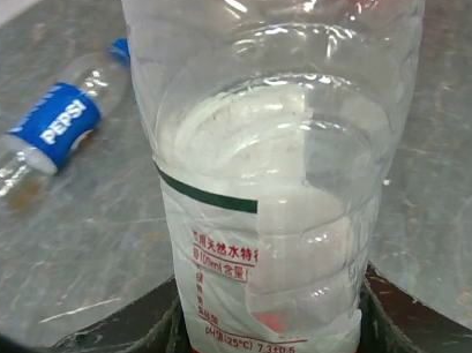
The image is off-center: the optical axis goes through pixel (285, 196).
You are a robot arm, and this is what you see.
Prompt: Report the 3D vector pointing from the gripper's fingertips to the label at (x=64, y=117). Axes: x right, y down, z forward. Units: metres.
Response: (-0.216, -0.098, 0.294)

